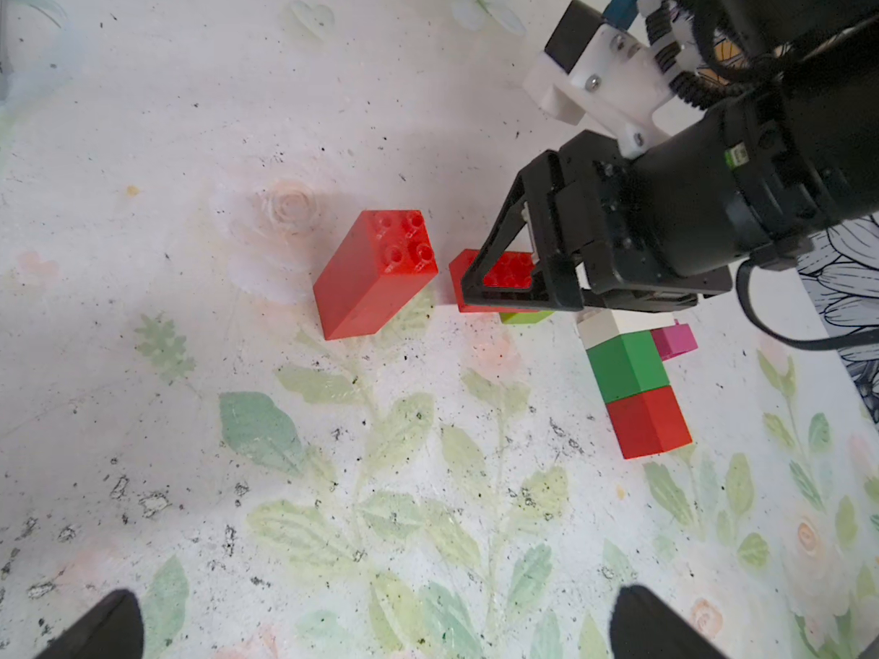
Distance from the fingertips to the brick @ (x=381, y=265): 14.5 cm.
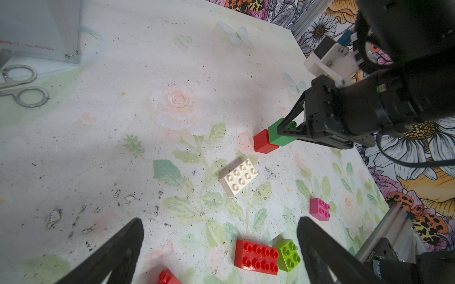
Distance from the fingertips to the small pink brick: 31.4 cm.
